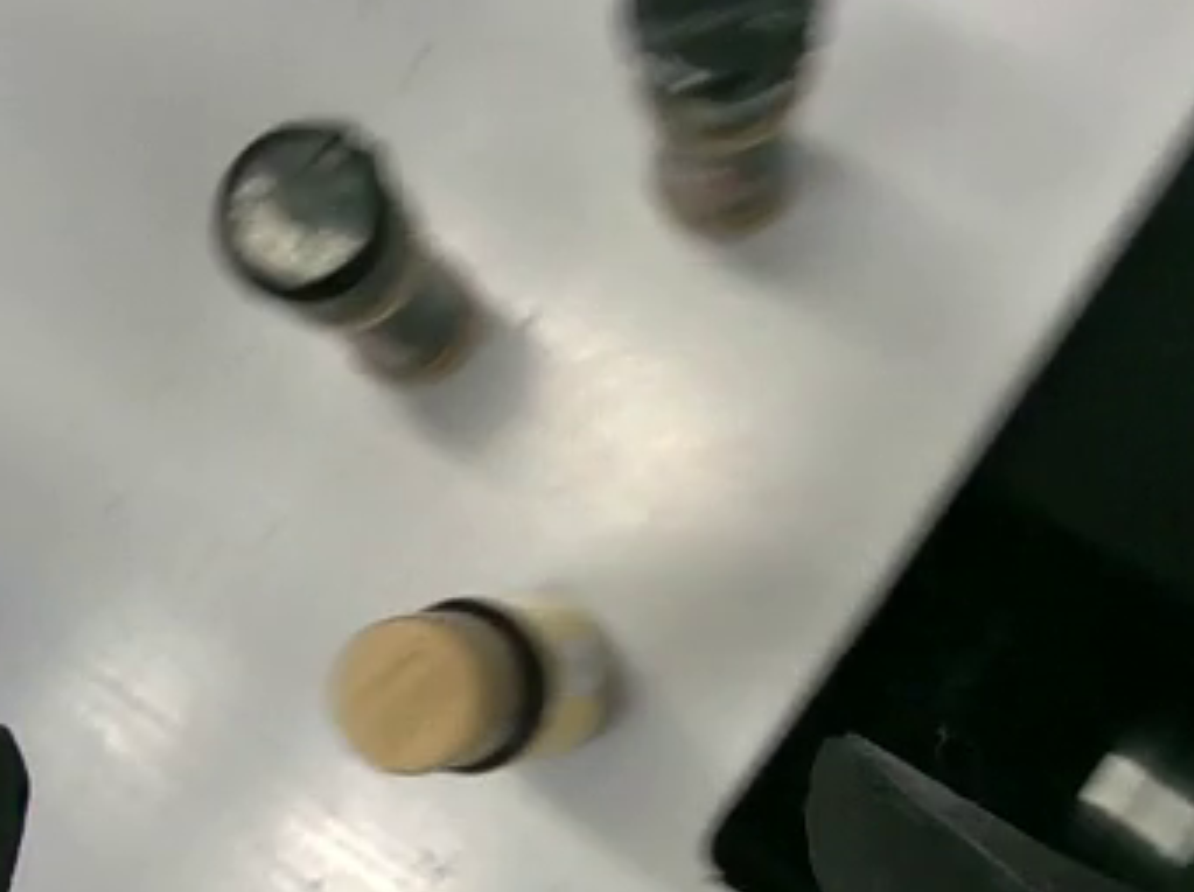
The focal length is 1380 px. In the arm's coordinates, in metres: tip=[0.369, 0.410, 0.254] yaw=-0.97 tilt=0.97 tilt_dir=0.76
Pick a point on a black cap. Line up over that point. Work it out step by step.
Black cap: pixel (302, 211)
Going straight down, the gripper lands at: (642, 723)
Gap right in the picture: about -0.059 m
Gap up in the picture: about 0.110 m
Picture right, in the arm's axes = (cos(yaw), sin(yaw)) = (cos(-0.97), sin(-0.97)) = (0.565, -0.825)
Picture up, in the arm's axes = (-sin(yaw), cos(yaw)) = (0.825, 0.565)
Move = gap right * picture right + gap up * picture up = -0.059 * (0.565, -0.825) + 0.110 * (0.825, 0.565) = (0.057, 0.111) m
Target = tip + move = (0.369, 0.410) + (0.057, 0.111) = (0.426, 0.521) m
Length of the move = sqrt(0.057^2 + 0.111^2) = 0.125 m
Already lined up (within 0.02 m)? 0.125 >= 0.02, so no
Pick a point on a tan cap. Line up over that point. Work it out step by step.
Tan cap: pixel (425, 694)
Going straight down, the gripper lands at: (642, 723)
Gap right in the picture: about -0.020 m
Gap up in the picture: about 0.008 m
Picture right, in the arm's axes = (cos(yaw), sin(yaw)) = (cos(-0.97), sin(-0.97)) = (0.565, -0.825)
Picture up, in the arm's axes = (-sin(yaw), cos(yaw)) = (0.825, 0.565)
Move = gap right * picture right + gap up * picture up = -0.020 * (0.565, -0.825) + 0.008 * (0.825, 0.565) = (-0.005, 0.021) m
Target = tip + move = (0.369, 0.410) + (-0.005, 0.021) = (0.364, 0.431) m
Length of the move = sqrt((-0.005)^2 + 0.021^2) = 0.022 m
Already lined up (within 0.02 m)? 0.022 >= 0.02, so no
